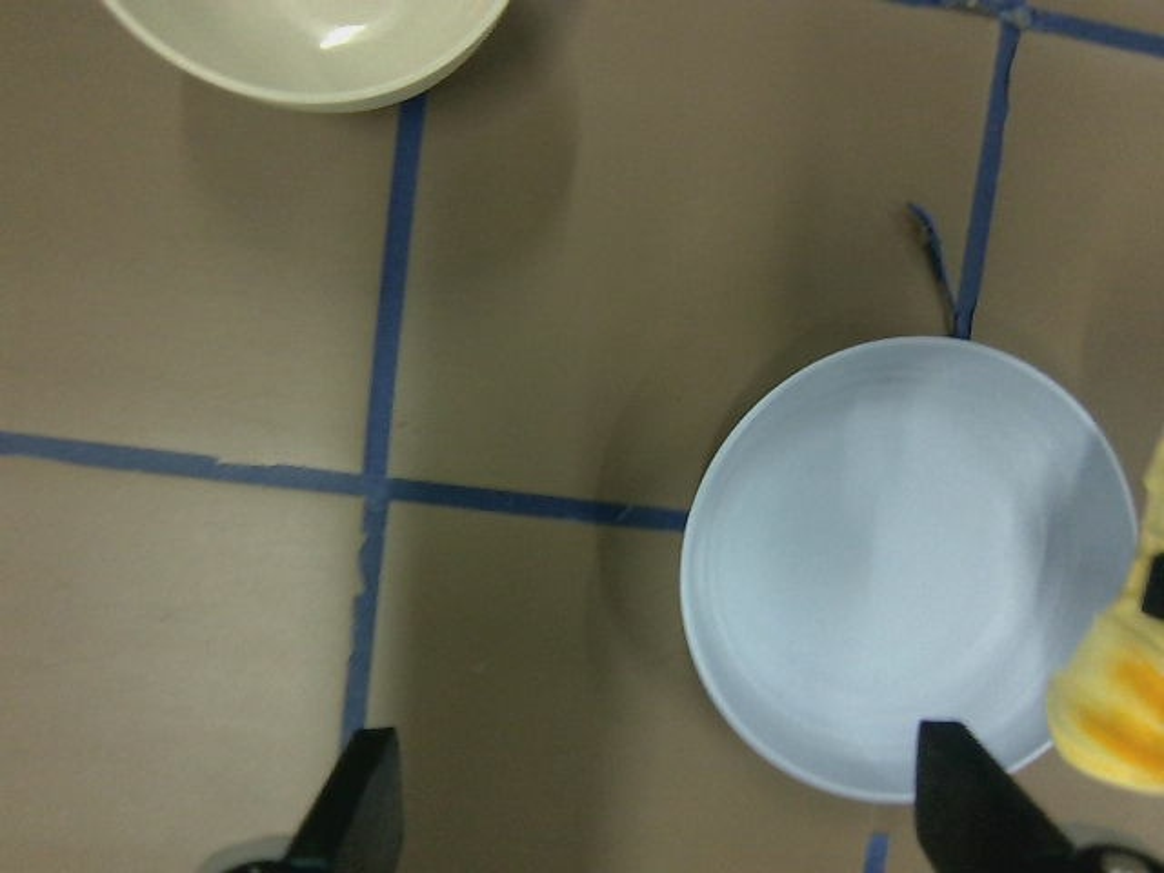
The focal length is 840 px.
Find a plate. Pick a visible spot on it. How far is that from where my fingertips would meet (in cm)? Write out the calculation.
Where the fingertips would meet: at (652, 742), depth ~ 16.0 cm
Plate: at (908, 566), depth ~ 37.3 cm
Forward = object depth - fingertip depth = 37.3 - 16.0 = 21.3 cm
Right of the fingertips ~ 13.0 cm
Down from the fingertips ~ -0.1 cm
Distance = sqrt(forward**2 + right**2 + down**2) = sqrt(21.3**2 + 13.0**2 + (-0.1)**2) = 25.0 cm
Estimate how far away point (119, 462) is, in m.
0.339
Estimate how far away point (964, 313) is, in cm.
37.0
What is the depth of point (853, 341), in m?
0.366
